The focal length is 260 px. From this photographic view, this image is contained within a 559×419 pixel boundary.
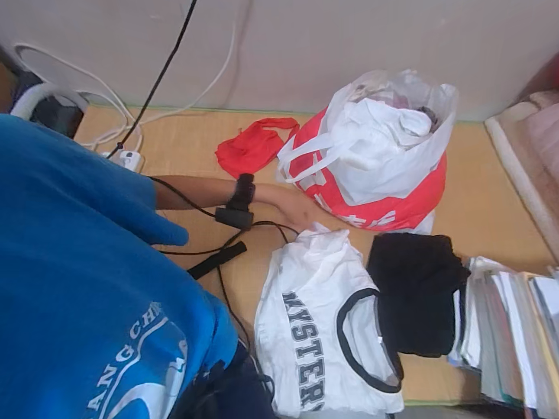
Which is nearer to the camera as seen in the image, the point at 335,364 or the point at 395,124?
the point at 335,364

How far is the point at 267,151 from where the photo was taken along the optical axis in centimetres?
74.8

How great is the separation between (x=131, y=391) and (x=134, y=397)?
0.013m

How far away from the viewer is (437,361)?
0.556m

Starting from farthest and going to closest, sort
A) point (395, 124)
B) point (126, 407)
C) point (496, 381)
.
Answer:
point (395, 124)
point (496, 381)
point (126, 407)

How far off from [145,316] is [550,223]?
960mm

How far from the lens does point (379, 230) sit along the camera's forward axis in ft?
2.124

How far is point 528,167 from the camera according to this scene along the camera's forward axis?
0.727 meters

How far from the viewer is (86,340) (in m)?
0.198

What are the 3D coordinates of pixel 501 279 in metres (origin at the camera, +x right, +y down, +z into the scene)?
(0.408, 0.128, 0.473)

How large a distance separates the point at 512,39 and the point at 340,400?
0.869 m

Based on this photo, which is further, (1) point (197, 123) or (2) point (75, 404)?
(1) point (197, 123)

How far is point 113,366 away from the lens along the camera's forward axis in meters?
0.219

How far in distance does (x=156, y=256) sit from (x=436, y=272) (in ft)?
1.775

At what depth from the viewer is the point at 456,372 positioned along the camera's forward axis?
545 millimetres

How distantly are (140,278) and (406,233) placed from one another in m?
0.583

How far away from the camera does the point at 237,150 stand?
740 millimetres

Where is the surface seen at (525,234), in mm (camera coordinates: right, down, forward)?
(686, 70, 716)

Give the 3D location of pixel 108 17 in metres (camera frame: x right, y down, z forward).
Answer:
(-0.362, -0.406, 0.545)

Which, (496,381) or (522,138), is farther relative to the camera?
(522,138)

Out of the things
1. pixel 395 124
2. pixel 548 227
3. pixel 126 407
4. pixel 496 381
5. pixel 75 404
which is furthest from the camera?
pixel 548 227

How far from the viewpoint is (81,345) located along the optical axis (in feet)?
0.639

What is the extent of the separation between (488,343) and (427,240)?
0.217 meters
